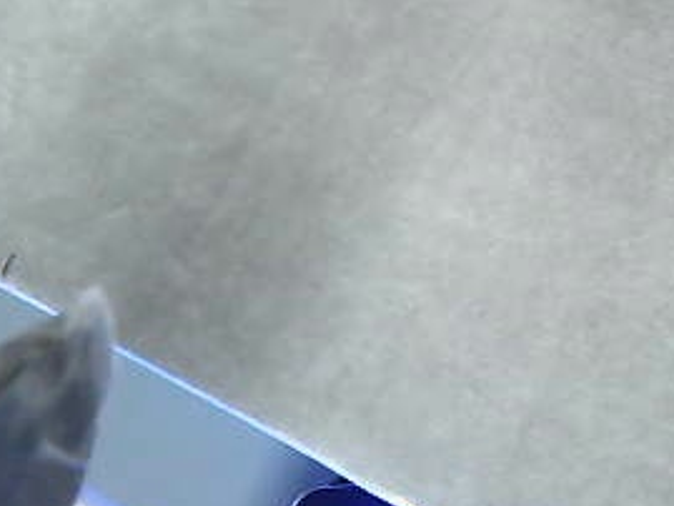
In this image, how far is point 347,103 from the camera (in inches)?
16.28

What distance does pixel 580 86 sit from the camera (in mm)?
373

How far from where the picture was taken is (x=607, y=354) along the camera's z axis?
35.2 centimetres

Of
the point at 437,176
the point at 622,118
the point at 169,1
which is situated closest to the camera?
the point at 622,118

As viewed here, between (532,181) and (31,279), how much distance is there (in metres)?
0.201

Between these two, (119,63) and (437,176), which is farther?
(119,63)

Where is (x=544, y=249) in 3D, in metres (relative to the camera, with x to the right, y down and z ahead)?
(0.068, -0.001, 0.368)

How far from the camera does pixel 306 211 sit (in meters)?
0.412

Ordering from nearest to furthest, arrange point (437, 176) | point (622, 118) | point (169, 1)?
1. point (622, 118)
2. point (437, 176)
3. point (169, 1)

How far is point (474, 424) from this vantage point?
1.203ft

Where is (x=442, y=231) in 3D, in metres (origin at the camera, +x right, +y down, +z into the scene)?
(0.035, -0.007, 0.386)

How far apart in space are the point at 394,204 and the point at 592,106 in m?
0.077

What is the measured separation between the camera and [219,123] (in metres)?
0.437

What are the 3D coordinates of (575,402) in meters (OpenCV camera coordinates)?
(0.074, 0.047, 0.353)

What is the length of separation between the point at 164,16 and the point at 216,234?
9.8cm

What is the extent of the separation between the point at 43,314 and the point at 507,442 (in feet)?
0.641

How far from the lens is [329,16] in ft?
1.395

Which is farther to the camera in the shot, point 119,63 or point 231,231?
point 119,63

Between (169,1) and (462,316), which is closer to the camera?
(462,316)

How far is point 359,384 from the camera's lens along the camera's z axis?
1.274ft

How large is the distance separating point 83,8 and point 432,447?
23.8 centimetres

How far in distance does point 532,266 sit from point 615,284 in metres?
0.029

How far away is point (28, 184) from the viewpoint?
47.1 cm
